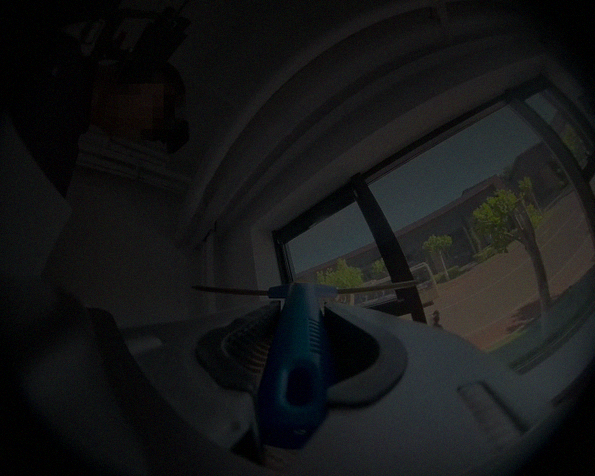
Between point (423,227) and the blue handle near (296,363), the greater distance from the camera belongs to point (423,227).
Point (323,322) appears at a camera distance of 8.7 cm.
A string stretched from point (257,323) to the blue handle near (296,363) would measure 3.1 cm.
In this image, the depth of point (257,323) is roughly 7.1 cm.
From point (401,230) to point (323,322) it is 79.7 cm.
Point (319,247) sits 104.7 cm from the camera.
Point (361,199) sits 76.6 cm from the camera.
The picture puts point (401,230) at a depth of 67.6 cm.
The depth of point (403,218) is 67.3 cm.
